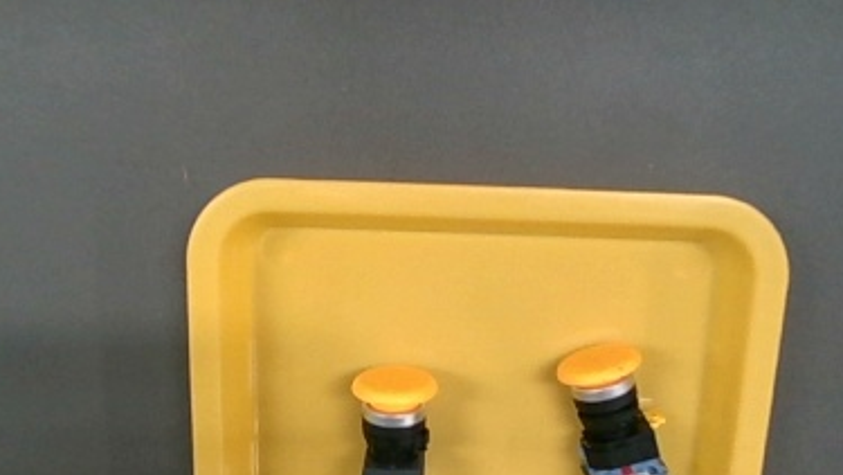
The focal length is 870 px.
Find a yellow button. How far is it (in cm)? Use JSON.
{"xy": [392, 390], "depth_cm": 39.4}
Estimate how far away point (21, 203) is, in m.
0.414
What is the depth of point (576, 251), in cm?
40.9
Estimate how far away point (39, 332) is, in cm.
43.0
